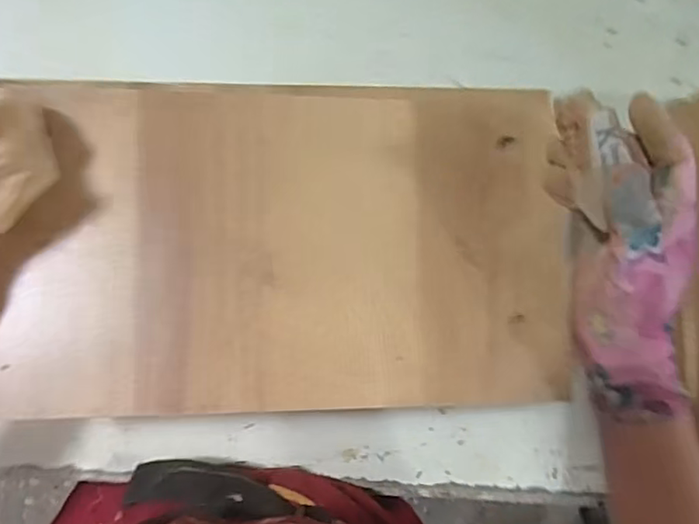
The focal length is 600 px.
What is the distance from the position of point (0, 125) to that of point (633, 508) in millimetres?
406

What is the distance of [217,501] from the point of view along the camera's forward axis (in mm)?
393

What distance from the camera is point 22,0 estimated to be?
0.51 m

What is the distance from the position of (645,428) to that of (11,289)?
1.224 ft

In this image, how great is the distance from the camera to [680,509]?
0.34 metres

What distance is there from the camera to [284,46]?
544 millimetres

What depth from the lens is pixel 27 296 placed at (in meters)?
0.32

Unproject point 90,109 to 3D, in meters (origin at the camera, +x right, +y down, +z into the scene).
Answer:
(-0.150, -0.088, 0.341)

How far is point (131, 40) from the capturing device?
1.742 feet

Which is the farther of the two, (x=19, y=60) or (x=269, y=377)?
(x=19, y=60)

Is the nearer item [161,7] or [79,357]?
[79,357]

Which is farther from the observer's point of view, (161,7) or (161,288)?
(161,7)

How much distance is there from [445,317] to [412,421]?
6.93 inches

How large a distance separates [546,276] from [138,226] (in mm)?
251

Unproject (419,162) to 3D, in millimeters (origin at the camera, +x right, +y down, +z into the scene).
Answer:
(43, -61, 373)

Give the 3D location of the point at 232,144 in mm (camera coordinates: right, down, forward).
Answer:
(-70, -70, 354)

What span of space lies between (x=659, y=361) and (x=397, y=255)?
0.16 metres

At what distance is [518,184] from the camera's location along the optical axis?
38.9cm

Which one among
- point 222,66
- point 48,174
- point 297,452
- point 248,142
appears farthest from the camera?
point 222,66

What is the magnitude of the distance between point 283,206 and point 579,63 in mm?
389

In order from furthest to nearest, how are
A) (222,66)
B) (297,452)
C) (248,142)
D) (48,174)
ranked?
(222,66) → (297,452) → (248,142) → (48,174)

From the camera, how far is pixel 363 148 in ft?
1.20

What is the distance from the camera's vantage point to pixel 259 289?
35.0 centimetres
